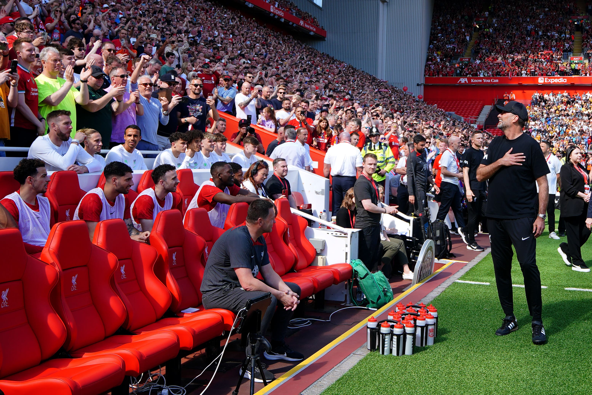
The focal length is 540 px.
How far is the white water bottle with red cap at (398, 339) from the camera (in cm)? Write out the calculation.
Edge pixels: (398, 322), (397, 355)
Actual size ~ 27.3 cm
Size in pixels = sqrt((398 - 397)**2 + (355 - 322)**2) = 33 px
Distance = focal length * actual size / size in pixels = 540 * 27.3 / 33 = 446.7 cm
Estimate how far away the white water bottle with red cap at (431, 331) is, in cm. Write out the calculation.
Edge pixels: (430, 313), (431, 345)
Actual size ~ 27.6 cm
Size in pixels = sqrt((431 - 430)**2 + (345 - 313)**2) = 32 px
Distance = focal length * actual size / size in pixels = 540 * 27.6 / 32 = 465.8 cm
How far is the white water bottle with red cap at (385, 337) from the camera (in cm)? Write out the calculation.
Edge pixels: (385, 321), (384, 355)
Actual size ~ 28.4 cm
Size in pixels = sqrt((385 - 384)**2 + (355 - 321)**2) = 34 px
Distance = focal length * actual size / size in pixels = 540 * 28.4 / 34 = 451.1 cm
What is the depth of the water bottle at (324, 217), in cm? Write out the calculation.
Edge pixels: (324, 208), (323, 228)
Actual size ~ 31.4 cm
Size in pixels = sqrt((324 - 323)**2 + (228 - 208)**2) = 20 px
Distance = focal length * actual size / size in pixels = 540 * 31.4 / 20 = 847.8 cm
